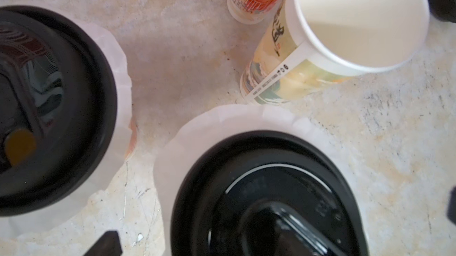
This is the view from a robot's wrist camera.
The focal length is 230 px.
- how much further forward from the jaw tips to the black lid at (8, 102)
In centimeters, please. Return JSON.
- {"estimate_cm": 2.5}
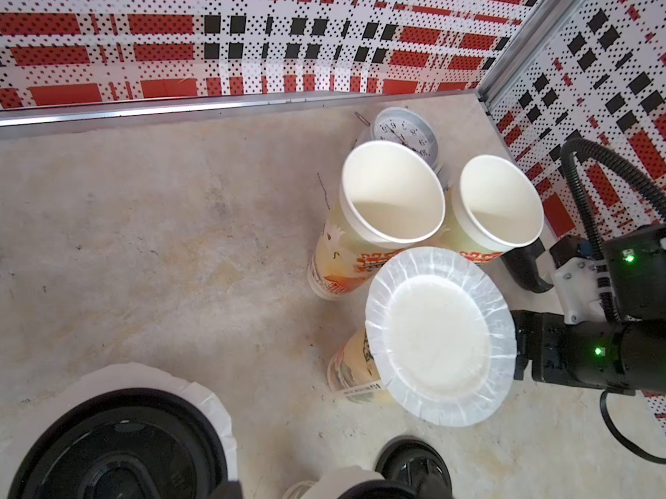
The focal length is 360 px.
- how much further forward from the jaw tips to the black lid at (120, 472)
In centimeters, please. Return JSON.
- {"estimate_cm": 4.4}
